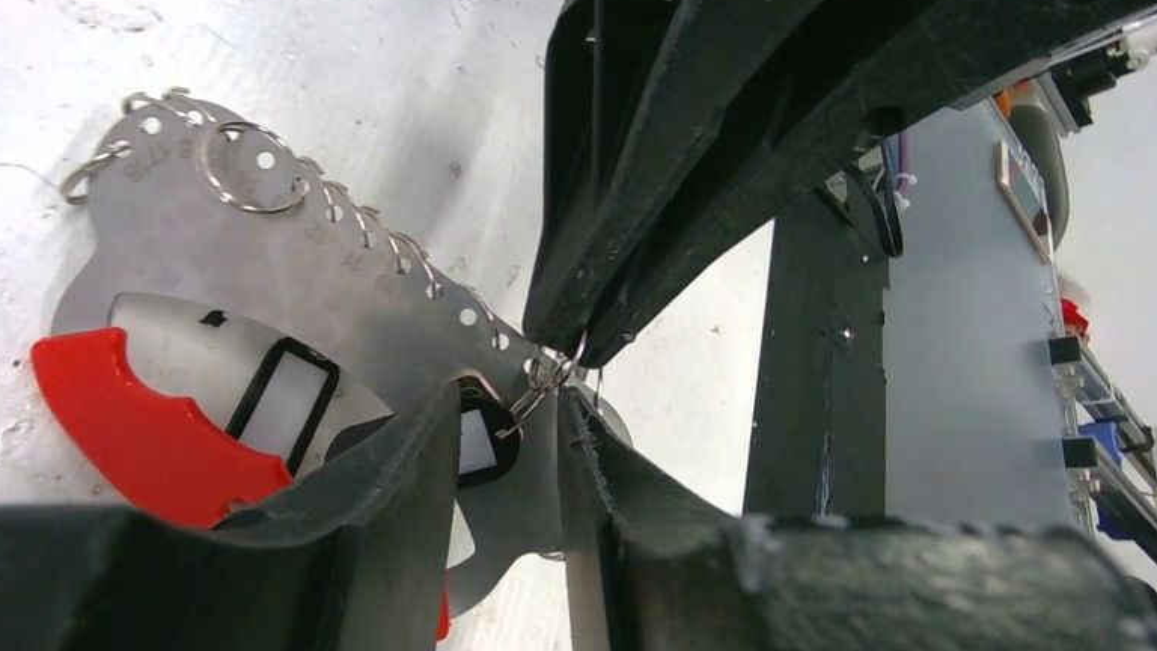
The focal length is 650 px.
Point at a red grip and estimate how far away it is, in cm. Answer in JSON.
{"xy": [167, 457], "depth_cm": 15.0}
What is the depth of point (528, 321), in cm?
15.3
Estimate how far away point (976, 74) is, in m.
0.105
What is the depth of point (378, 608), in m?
0.073
